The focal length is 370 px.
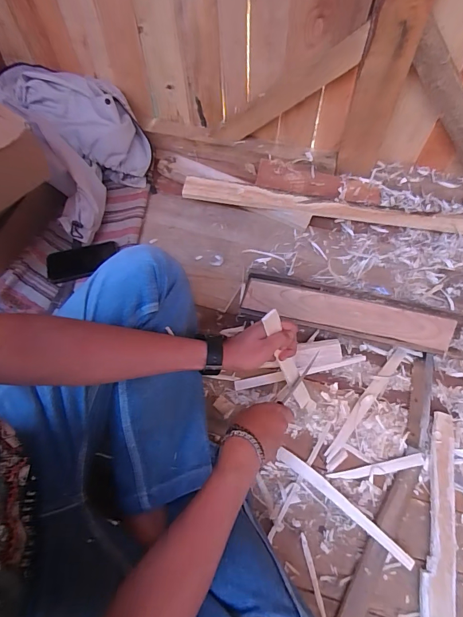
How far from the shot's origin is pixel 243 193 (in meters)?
0.809

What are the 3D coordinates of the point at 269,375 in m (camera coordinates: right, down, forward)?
(0.071, 0.125, 0.689)

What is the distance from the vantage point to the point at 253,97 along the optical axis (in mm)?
822

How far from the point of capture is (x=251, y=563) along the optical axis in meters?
0.437

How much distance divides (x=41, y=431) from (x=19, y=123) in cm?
47.4

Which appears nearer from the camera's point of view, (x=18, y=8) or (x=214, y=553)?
(x=214, y=553)

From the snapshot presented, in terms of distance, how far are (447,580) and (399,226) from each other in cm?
64.3

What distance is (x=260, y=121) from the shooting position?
33.56 inches

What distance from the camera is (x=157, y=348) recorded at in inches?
18.91

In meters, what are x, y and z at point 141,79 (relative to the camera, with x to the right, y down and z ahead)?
(-0.214, -0.547, 0.890)

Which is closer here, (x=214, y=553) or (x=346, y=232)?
(x=214, y=553)

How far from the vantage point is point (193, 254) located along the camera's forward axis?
0.817 m

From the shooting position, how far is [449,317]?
0.681 metres

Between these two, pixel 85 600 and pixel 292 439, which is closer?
pixel 85 600

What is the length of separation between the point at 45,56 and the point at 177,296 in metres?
0.790

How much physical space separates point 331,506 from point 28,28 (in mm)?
1185

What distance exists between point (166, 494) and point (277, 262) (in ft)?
1.642

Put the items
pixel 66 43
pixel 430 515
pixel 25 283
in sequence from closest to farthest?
pixel 430 515 → pixel 25 283 → pixel 66 43

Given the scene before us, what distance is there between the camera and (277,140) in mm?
893

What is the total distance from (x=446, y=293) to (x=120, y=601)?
745 mm

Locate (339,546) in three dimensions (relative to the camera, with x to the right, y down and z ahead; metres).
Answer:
(0.170, 0.375, 0.585)

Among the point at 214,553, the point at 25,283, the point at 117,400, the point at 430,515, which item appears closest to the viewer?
the point at 214,553

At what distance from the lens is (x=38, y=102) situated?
0.847m
